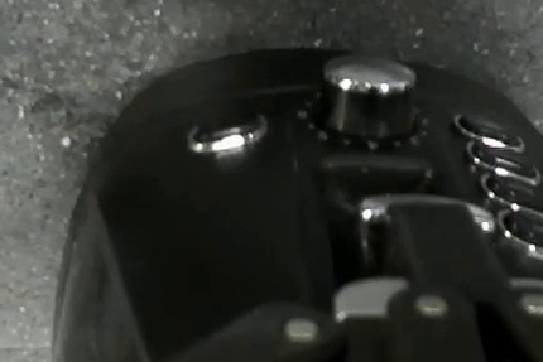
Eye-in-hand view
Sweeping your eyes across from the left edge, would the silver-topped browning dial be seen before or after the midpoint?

after

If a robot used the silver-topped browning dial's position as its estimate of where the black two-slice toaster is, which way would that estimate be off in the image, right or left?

right

